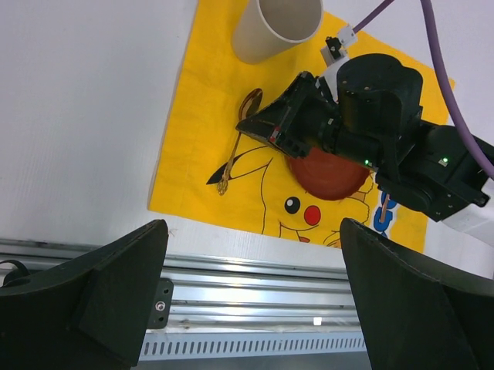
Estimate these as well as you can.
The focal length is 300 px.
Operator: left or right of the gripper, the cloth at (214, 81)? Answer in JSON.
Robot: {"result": "left"}
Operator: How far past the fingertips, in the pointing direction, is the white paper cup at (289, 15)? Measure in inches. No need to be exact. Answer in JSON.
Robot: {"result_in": 14}
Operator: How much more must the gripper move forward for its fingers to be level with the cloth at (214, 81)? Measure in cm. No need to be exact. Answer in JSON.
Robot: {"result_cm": 32}
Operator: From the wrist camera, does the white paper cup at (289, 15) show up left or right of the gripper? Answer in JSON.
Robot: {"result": "right"}
